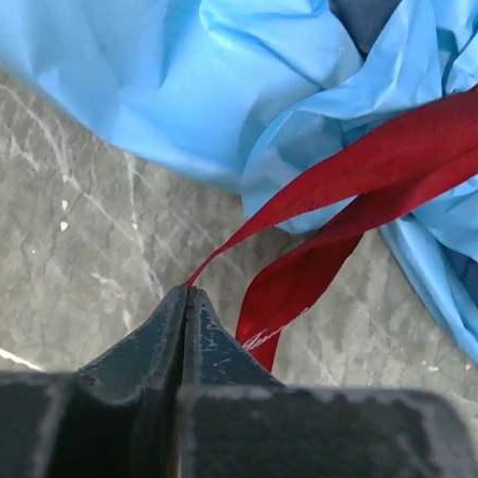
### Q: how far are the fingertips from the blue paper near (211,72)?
Close to 0.106 meters.

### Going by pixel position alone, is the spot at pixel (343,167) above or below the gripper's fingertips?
The spot at pixel (343,167) appears above the gripper's fingertips in the image.

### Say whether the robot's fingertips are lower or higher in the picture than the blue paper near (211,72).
The robot's fingertips are lower in the picture.

